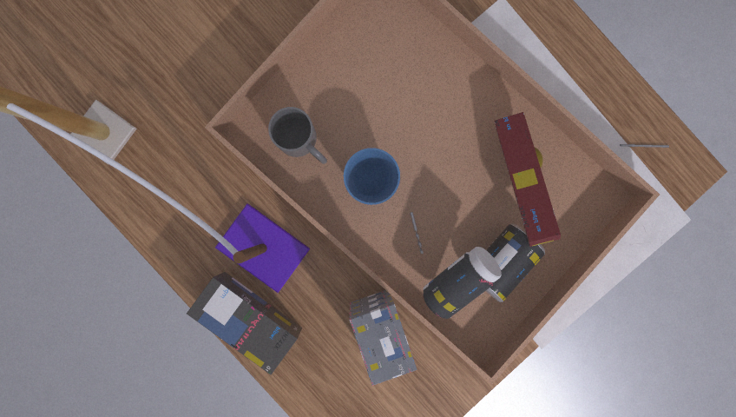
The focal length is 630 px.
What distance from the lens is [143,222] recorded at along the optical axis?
1.047 m

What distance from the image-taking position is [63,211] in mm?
1648

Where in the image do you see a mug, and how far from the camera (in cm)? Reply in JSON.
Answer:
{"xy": [294, 133], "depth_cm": 104.7}

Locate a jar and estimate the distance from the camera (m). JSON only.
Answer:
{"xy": [461, 282], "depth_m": 0.939}

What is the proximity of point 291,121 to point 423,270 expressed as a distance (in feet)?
1.089

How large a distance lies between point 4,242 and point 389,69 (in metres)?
1.190

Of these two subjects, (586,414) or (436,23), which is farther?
(586,414)

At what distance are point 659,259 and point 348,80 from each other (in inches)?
42.82

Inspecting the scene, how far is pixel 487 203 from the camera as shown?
1058 millimetres

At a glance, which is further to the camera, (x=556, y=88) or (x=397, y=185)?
(x=556, y=88)

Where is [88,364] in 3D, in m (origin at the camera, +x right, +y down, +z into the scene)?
(-0.731, 0.407, 1.647)

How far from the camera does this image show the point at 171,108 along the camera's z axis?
104.9cm

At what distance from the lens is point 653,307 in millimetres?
1685

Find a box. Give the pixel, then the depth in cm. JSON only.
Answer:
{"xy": [527, 180], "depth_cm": 96.2}

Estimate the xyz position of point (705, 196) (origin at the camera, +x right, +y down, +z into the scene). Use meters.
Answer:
(0.905, -0.031, 1.691)

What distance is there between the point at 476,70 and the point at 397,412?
0.588 m

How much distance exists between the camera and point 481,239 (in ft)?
3.469

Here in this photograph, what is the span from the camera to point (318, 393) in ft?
3.452

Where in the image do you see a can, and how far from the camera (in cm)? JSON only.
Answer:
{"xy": [512, 260], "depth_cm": 98.4}

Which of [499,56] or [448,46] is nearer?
[499,56]

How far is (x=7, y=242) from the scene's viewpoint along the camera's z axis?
164.3 centimetres
